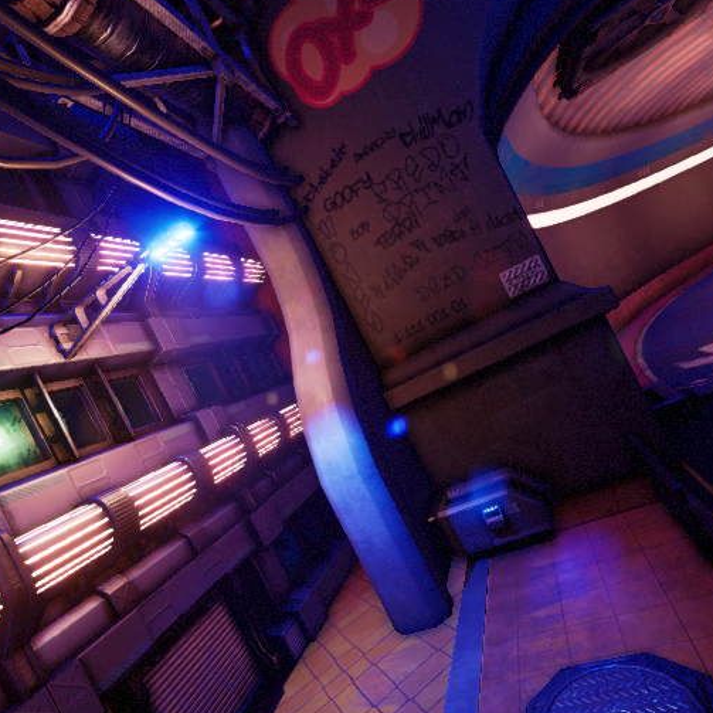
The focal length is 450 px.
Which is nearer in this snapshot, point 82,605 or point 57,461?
point 82,605

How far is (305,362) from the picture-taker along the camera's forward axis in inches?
362

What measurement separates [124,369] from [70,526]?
13.4ft

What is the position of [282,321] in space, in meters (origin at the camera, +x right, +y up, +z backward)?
(-2.39, 1.08, -14.64)

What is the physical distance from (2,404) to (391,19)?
11.1m

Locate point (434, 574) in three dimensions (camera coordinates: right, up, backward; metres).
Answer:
(1.42, -4.01, -8.05)

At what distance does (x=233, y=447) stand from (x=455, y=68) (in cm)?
949

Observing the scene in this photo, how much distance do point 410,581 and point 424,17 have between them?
11715 millimetres

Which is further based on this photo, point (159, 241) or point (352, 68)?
point (352, 68)

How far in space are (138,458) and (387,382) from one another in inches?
233

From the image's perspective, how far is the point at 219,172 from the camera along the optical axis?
1076 cm

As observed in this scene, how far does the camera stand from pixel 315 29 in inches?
444

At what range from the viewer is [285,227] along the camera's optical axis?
10.3 meters

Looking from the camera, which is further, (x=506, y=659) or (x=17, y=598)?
(x=506, y=659)

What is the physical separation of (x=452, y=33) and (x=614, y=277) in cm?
2686

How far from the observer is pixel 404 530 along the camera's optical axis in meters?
7.95

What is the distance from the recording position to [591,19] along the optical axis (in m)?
14.4

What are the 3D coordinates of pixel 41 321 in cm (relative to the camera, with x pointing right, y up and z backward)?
(-548, 59, -785)

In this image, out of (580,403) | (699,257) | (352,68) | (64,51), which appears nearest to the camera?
(64,51)

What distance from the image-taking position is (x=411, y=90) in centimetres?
1075

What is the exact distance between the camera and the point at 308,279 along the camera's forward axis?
1005 centimetres

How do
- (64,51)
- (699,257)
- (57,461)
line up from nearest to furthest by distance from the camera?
(64,51) < (57,461) < (699,257)

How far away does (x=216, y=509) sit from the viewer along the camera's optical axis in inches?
368
